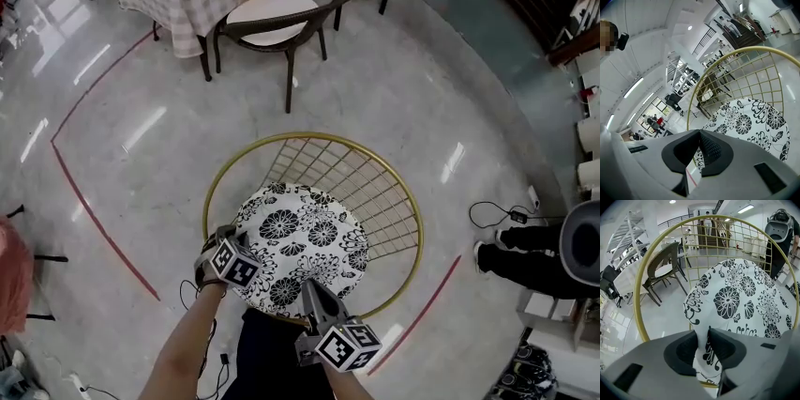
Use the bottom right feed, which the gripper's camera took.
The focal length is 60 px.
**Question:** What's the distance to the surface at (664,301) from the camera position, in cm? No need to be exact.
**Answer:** 81 cm

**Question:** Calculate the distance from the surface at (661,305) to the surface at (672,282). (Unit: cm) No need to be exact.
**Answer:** 54 cm

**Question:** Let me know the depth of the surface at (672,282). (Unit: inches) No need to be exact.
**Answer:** 43 in

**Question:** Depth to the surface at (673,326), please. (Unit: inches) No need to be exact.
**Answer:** 22 in

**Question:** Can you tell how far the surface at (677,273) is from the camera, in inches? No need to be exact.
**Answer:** 53 in

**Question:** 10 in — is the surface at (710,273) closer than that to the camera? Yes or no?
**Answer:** yes

